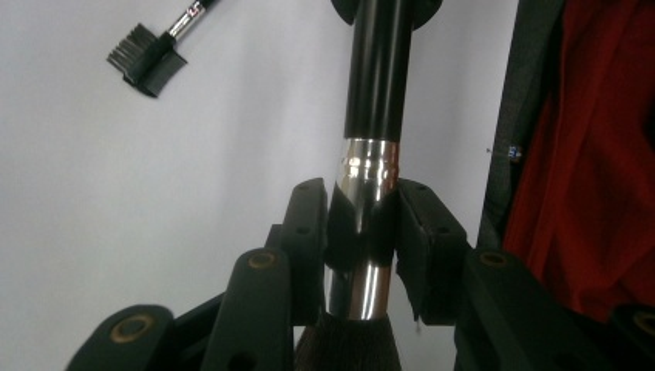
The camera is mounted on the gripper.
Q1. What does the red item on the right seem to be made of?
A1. Fabric

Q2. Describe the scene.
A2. A black gripper holds a brush with a black handle and a shiny silver band, its dark bristles pointing toward the bottom of the view. A smaller black comb-like tool lies on a pale surface at the upper left. Red fabric with a dark grey edge is on the right.

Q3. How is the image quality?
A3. The image is somewhat dim and grainy, but the main objects are clear enough to make out.

Q4. Which is closer to where the photo was taken from, the spot at pixel (471, 118) or the makeup brush at pixel (373, 93)? Reply in plain English.
A4. The makeup brush at pixel (373, 93) is closest.

Q5. What margin of depth does the spot at pixel (495, 166) have over the spot at pixel (366, 180)? In cm, please. Reply in plain English.
A5. Roughly 14.9 cm farther from the camera.

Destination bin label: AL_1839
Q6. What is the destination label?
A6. AL_1839

